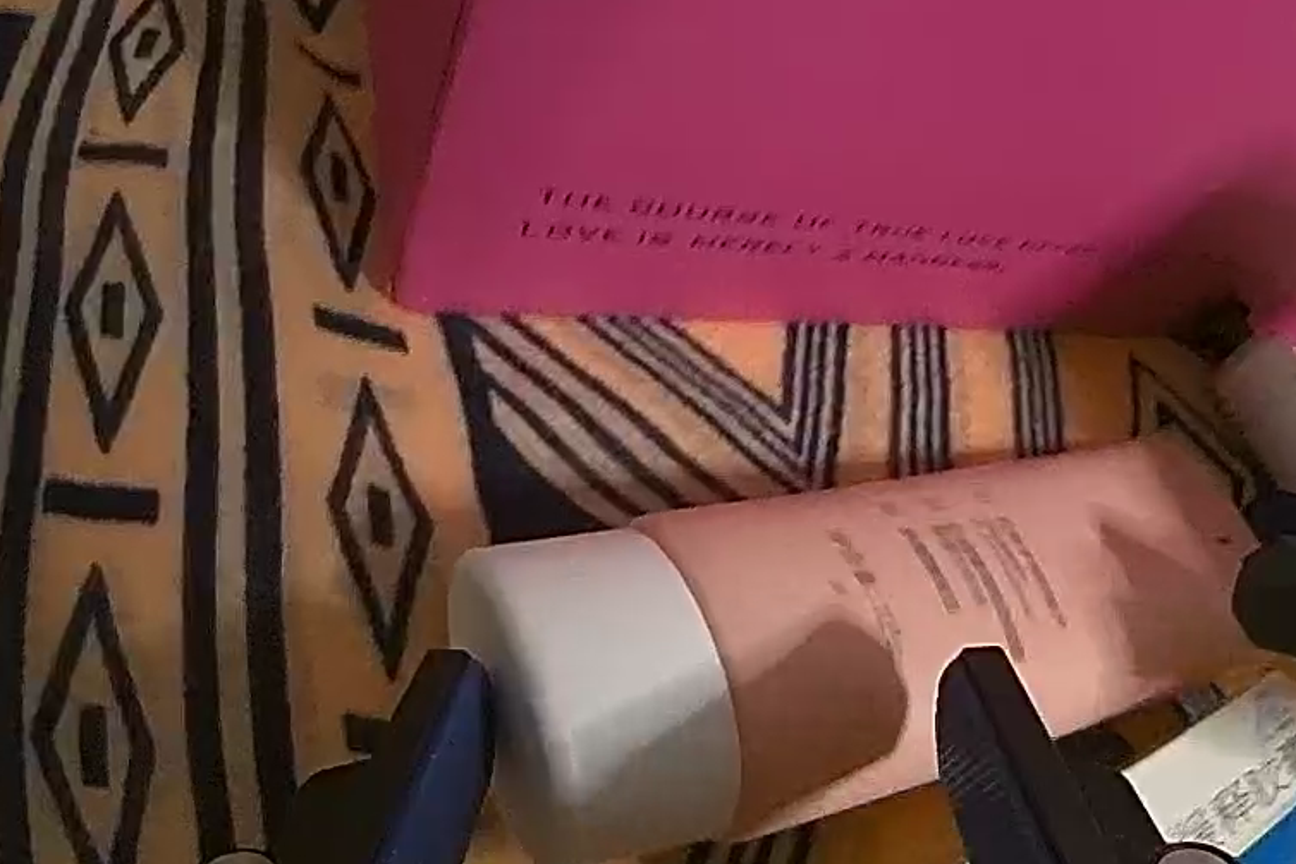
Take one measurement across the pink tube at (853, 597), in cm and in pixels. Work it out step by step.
True span ~ 4.3 cm
Opposite edges: (836, 489), (887, 797)
Apparent span = sqrt((887 - 836)**2 + (797 - 489)**2) = 312 px
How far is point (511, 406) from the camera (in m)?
0.170
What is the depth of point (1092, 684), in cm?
14.7
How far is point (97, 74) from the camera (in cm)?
17.5
